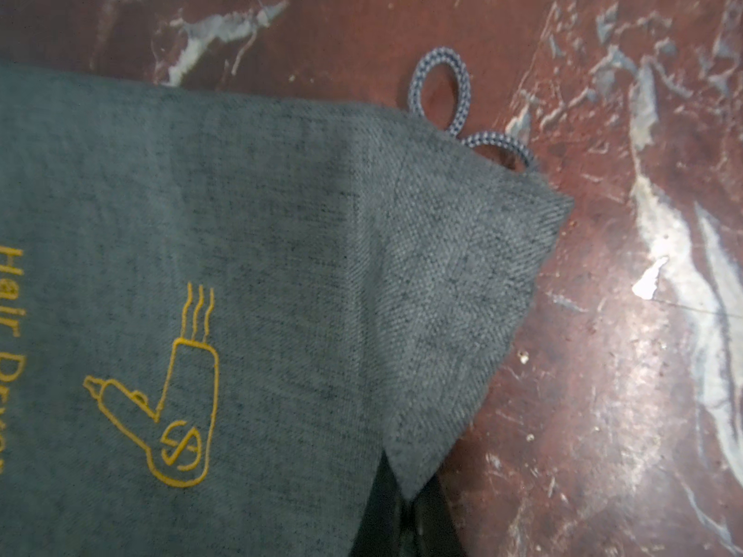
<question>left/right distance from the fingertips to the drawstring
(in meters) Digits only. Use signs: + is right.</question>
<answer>0.01</answer>
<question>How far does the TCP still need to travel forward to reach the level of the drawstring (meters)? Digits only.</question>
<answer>0.05</answer>
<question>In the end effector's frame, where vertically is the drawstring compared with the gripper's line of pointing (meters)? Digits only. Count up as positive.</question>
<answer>0.10</answer>
